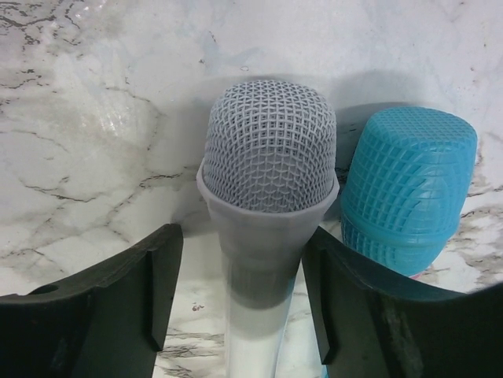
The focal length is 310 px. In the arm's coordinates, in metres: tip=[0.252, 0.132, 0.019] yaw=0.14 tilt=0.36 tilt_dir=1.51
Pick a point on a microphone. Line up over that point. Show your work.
Microphone: pixel (268, 184)
Where the gripper would land: (241, 231)
Offset right in the image ≈ 0.008 m
Offset up in the image ≈ 0.045 m
Image right, in the arm's axes = (cos(yaw), sin(yaw)) = (cos(0.14), sin(0.14)) = (0.990, 0.140)
Image up, in the arm's axes = (-sin(yaw), cos(yaw)) = (-0.140, 0.990)
Move = offset right × image right + offset up × image up = 0.008 × (0.990, 0.140) + 0.045 × (-0.140, 0.990) = (0.002, 0.046) m
Goal = tip + move = (0.252, 0.132) + (0.002, 0.046) = (0.254, 0.178) m
Length of the move = √(0.002² + 0.046²) = 0.046 m
Lined up to begin with (within 0.02 m)? 0.046 ≥ 0.02, so no
